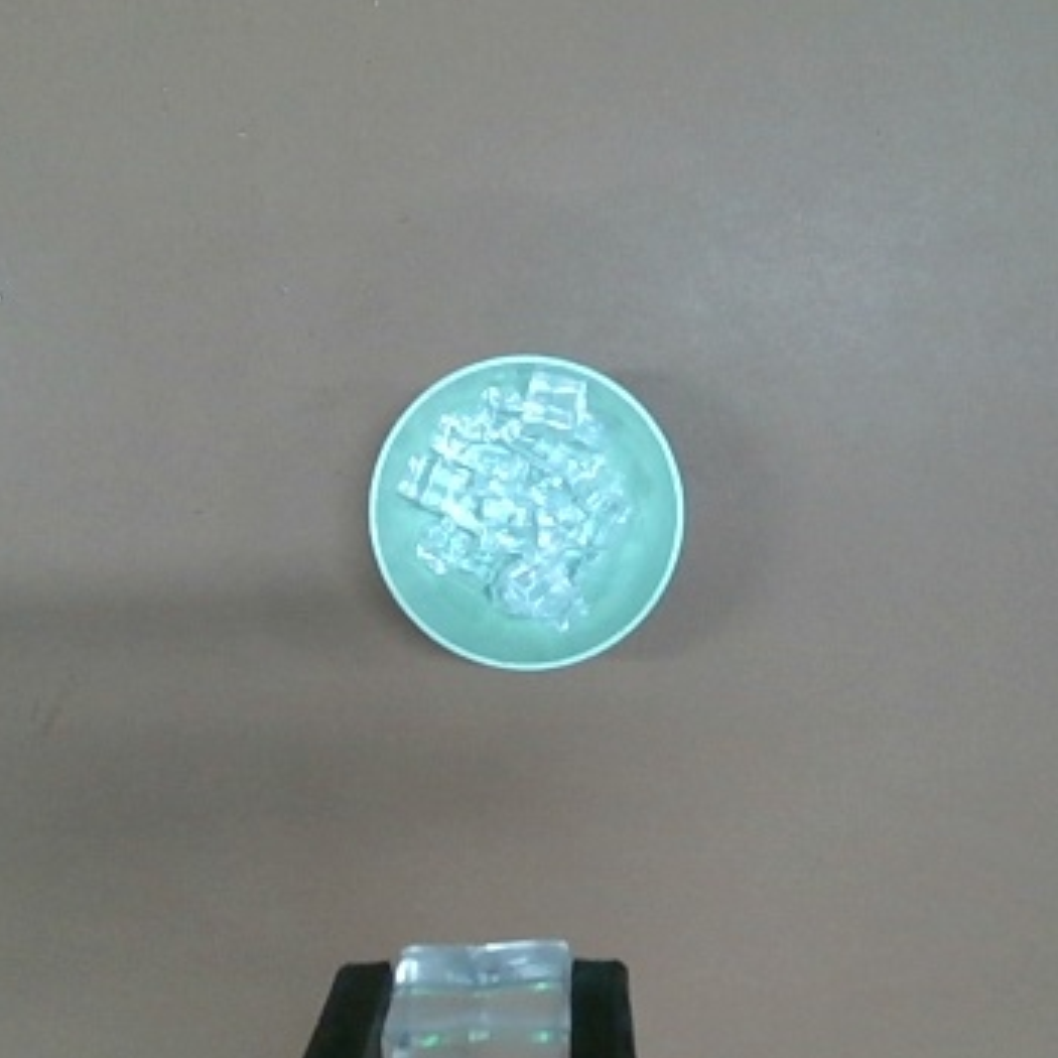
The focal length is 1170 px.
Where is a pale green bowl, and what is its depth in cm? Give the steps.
Location: (412, 600)
Edge pixels: (370, 512), (684, 512)
Size in the image = 684 - 370 = 314 px
True size: about 13.7 cm
Distance = focal length * true size / size in the image = 1170 * 13.7 / 314 = 51.0 cm
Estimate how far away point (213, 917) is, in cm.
59.4
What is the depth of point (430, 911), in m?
0.588
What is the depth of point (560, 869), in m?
0.582
